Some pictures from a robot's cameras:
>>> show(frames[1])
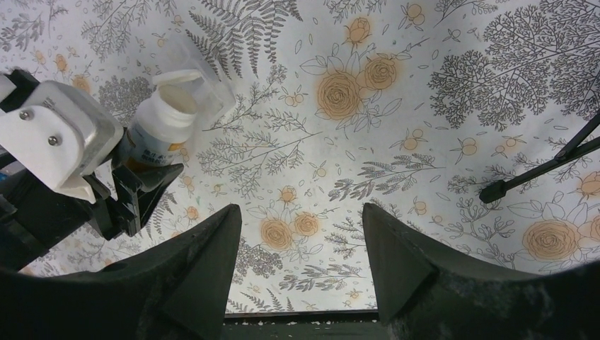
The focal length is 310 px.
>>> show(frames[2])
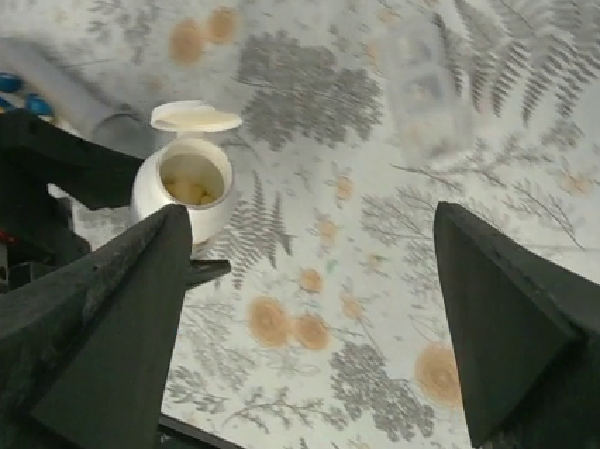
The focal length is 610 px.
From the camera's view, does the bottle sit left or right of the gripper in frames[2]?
left

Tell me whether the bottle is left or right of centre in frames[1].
left

